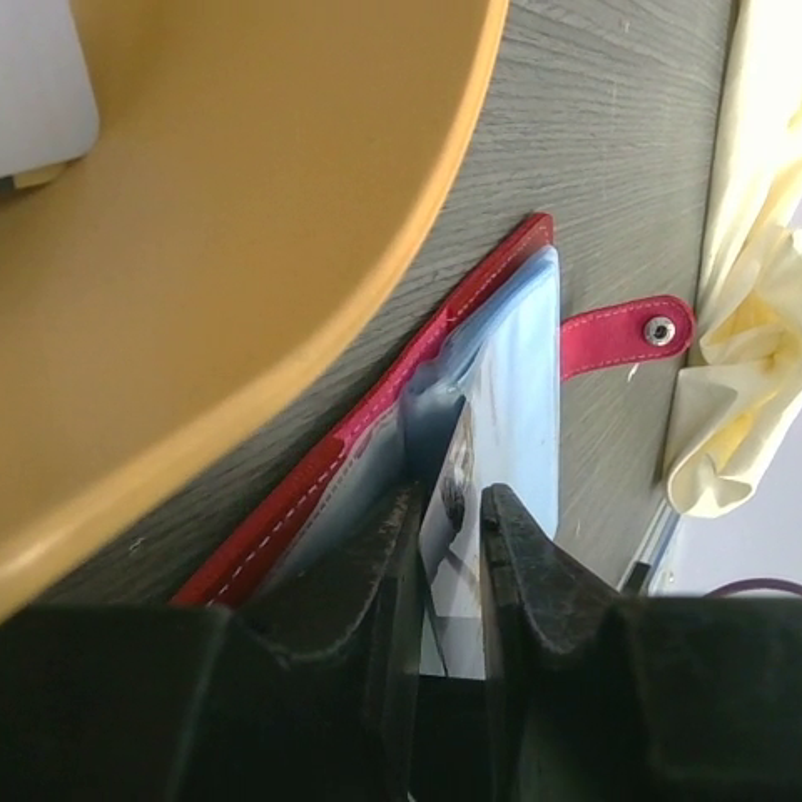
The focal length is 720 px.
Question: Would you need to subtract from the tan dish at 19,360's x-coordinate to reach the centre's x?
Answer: No

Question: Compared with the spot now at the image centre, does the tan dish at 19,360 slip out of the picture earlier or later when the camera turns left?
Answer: Later

